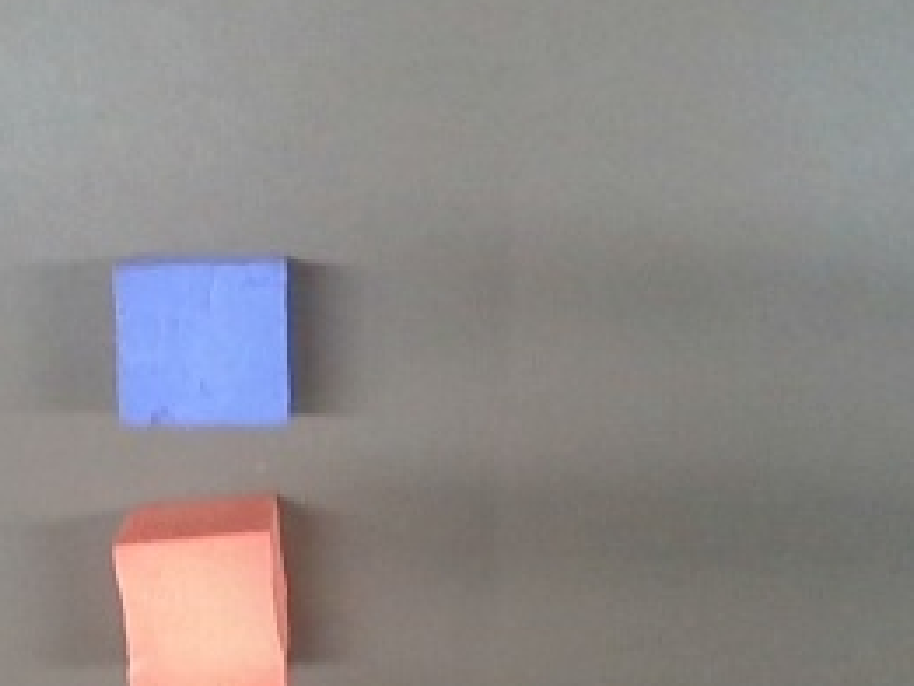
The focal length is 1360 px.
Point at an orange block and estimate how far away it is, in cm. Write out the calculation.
Pixel: (194, 561)
Endpoints: (125, 608), (285, 593)
Apparent size = √((285 − 125)² + (608 − 593)²) = 161 px
Actual size ≈ 6.0 cm
Depth = focal length × actual size ÷ apparent size = 1360 × 6.0 ÷ 161 = 50.7 cm
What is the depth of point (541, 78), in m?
0.526
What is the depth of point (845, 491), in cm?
55.3
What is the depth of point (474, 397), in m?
0.549
